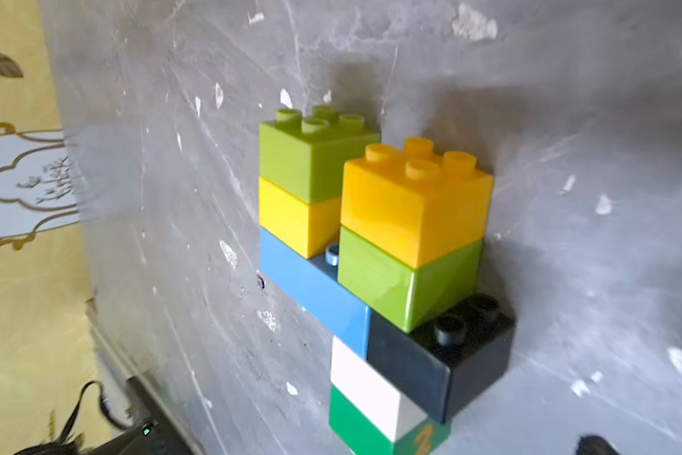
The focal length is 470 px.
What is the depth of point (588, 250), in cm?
12.5
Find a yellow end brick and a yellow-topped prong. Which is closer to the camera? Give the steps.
Yellow end brick: pixel (305, 224), depth ≈ 15.9 cm
Yellow-topped prong: pixel (416, 195), depth ≈ 12.1 cm
Compare the depths: 12.1 < 15.9
Closer to the camera: yellow-topped prong
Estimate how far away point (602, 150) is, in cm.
11.8
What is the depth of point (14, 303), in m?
0.638
